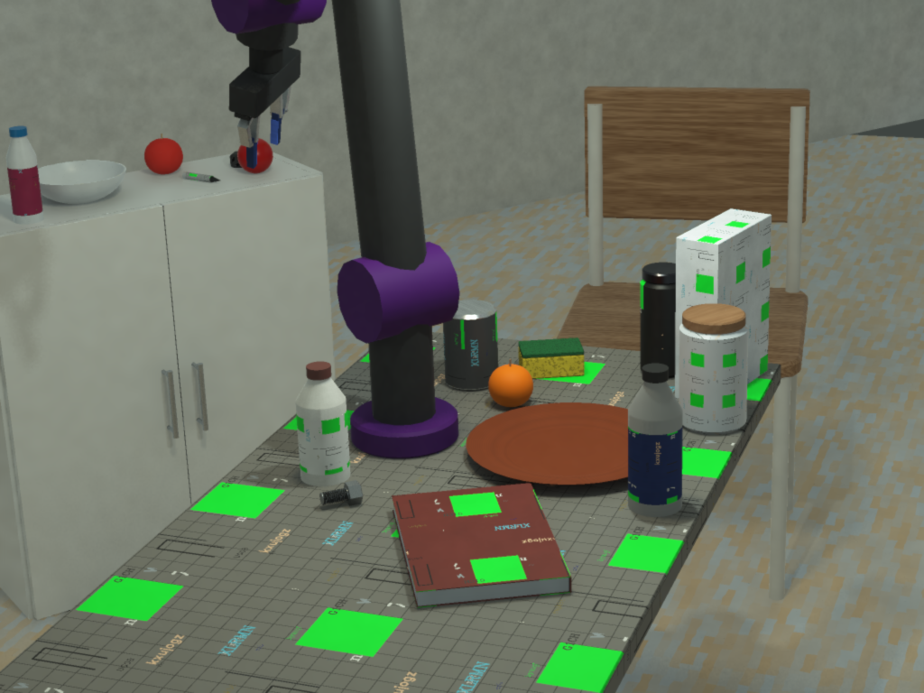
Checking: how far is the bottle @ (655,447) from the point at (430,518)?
0.27m
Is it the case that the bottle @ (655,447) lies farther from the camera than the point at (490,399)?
No
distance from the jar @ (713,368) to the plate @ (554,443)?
0.22m
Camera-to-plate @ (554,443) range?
2.28m
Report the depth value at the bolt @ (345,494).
2.14m
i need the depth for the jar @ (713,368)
2.26m
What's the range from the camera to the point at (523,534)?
2.01m
